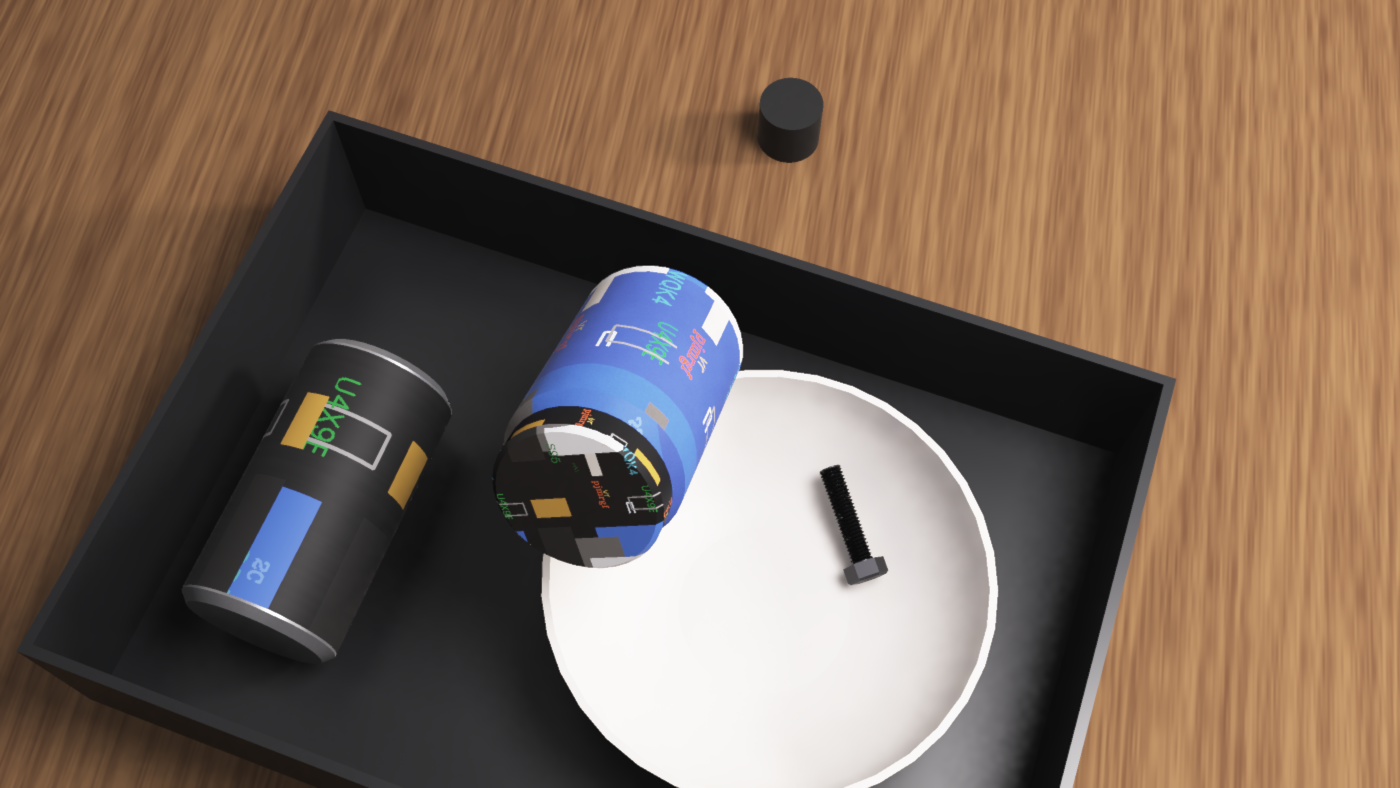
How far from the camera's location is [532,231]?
675 millimetres

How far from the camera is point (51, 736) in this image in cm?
60.9

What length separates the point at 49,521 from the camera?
0.649m

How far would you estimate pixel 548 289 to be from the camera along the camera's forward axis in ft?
2.287

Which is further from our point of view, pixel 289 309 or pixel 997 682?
pixel 289 309

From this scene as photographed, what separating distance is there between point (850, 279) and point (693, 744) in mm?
201

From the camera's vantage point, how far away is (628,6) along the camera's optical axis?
77.3cm

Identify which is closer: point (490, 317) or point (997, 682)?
point (997, 682)

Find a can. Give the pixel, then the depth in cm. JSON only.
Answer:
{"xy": [320, 501], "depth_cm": 58.3}

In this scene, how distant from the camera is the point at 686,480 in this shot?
0.522 m

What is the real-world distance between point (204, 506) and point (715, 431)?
0.745ft

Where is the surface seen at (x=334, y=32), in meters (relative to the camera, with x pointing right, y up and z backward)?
(-0.189, 0.187, -0.764)

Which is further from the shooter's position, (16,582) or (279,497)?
(16,582)

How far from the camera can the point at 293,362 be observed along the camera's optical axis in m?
0.680

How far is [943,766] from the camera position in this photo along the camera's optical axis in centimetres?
60.3

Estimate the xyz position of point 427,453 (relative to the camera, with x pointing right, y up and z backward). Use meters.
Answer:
(-0.115, -0.025, -0.623)

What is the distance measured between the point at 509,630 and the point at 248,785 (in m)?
0.121

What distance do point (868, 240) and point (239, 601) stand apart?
0.334m

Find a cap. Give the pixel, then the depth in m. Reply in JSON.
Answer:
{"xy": [790, 120], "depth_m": 0.709}
